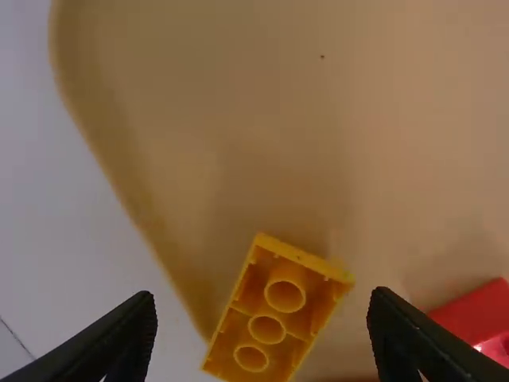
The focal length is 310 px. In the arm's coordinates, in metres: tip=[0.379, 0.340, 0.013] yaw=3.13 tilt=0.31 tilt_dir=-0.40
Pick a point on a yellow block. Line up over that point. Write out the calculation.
Yellow block: pixel (267, 314)
Spot straight below the gripper: (268, 294)
Error right in the picture: about 0.000 m
Error up in the picture: about -0.008 m
Picture right, in the arm's axes = (cos(yaw), sin(yaw)) = (cos(3.13), sin(3.13)) = (-1.000, 0.012)
Picture up, in the arm's axes = (-sin(yaw), cos(yaw)) = (-0.012, -1.000)
Move = error right * picture right + error up * picture up = 0.000 * (-1.000, 0.012) + (-0.008) * (-0.012, -1.000) = (0.000, 0.008) m
Target = tip + move = (0.379, 0.340) + (0.000, 0.008) = (0.379, 0.348) m
Length of the move = sqrt(0.000^2 + 0.008^2) = 0.008 m
Lined up before the move (within 0.02 m)? 0.008 < 0.02, so yes
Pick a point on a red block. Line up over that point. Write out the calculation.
Red block: pixel (480, 318)
Spot straight below the gripper: (268, 294)
Error right in the picture: about 0.067 m
Error up in the picture: about -0.008 m
Picture right, in the arm's axes = (cos(yaw), sin(yaw)) = (cos(3.13), sin(3.13)) = (-1.000, 0.012)
Picture up, in the arm's axes = (-sin(yaw), cos(yaw)) = (-0.012, -1.000)
Move = error right * picture right + error up * picture up = 0.067 * (-1.000, 0.012) + (-0.008) * (-0.012, -1.000) = (-0.067, 0.009) m
Target = tip + move = (0.379, 0.340) + (-0.067, 0.009) = (0.312, 0.349) m
Length of the move = sqrt((-0.067)^2 + 0.009^2) = 0.068 m
Lined up before the move (within 0.02 m)? 0.068 >= 0.02, so no
